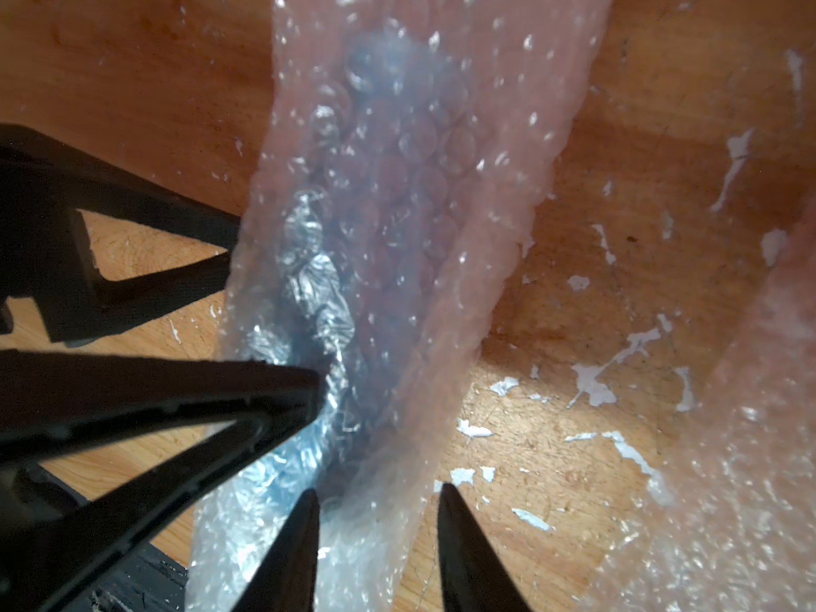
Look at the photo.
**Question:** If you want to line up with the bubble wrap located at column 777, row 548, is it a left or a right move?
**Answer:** right

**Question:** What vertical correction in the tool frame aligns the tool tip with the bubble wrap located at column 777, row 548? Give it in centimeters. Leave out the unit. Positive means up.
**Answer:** -3.2

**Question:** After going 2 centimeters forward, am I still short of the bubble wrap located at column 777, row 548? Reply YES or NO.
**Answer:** NO

